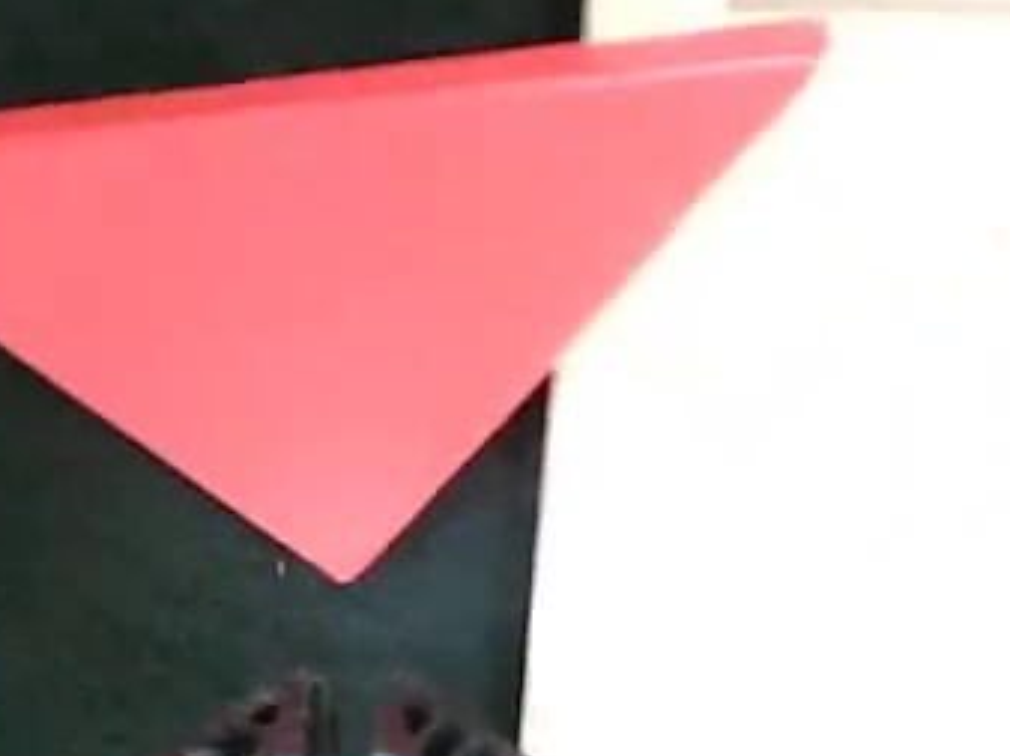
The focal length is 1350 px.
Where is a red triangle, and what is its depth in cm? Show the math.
Location: (306, 279)
Edge pixels: (291, 80), (351, 578)
Size in the image = sqrt((351 - 291)^2 + (578 - 80)^2) = 502 px
Actual size: about 5.5 cm
Depth = focal length * actual size / size in the image = 1350 * 5.5 / 502 = 14.8 cm
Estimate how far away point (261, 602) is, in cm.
15.8
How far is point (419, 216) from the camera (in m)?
0.131
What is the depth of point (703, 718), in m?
0.162
